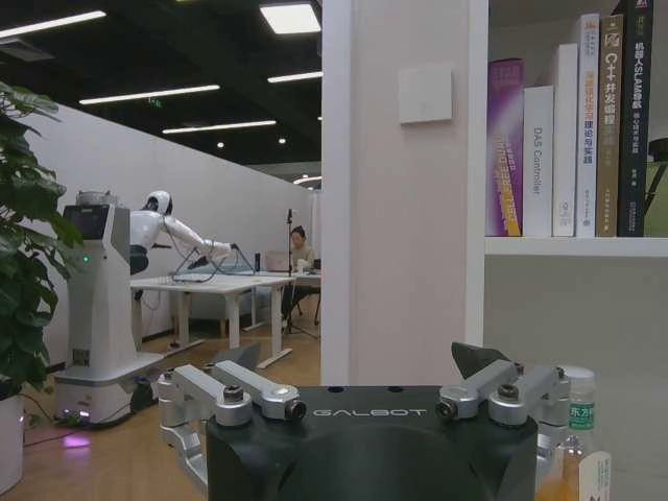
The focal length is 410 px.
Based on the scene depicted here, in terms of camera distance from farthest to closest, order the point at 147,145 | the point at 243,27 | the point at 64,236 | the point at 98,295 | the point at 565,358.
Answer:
the point at 243,27, the point at 147,145, the point at 98,295, the point at 64,236, the point at 565,358

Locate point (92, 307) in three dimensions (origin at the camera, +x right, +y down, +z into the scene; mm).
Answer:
(-1341, 293, 2276)

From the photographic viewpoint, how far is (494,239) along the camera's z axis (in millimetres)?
422

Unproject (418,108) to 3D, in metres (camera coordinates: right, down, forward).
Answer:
(0.140, -0.240, 0.667)

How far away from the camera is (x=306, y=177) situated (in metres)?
6.525

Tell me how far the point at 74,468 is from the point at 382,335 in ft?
6.504

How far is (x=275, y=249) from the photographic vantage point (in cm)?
627.7

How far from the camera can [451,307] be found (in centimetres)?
66.5

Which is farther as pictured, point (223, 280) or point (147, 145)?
point (147, 145)

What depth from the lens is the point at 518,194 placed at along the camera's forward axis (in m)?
0.463

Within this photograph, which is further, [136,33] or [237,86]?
[237,86]

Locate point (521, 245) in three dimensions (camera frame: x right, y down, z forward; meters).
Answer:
(0.193, -0.009, 0.415)

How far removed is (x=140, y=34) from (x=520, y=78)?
21.253ft

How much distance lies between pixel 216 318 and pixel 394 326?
396.2 cm

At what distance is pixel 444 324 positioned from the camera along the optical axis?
0.671 m

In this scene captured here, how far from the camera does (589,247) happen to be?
1.298ft

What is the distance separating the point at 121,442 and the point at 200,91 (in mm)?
5889

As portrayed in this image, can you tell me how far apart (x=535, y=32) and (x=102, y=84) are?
786.2 centimetres

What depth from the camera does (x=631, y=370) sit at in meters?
0.590

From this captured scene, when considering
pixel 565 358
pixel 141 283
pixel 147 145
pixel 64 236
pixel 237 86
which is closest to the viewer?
pixel 565 358

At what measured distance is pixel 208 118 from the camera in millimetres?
6969

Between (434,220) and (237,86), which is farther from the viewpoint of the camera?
(237,86)

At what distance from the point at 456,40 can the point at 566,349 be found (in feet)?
1.678
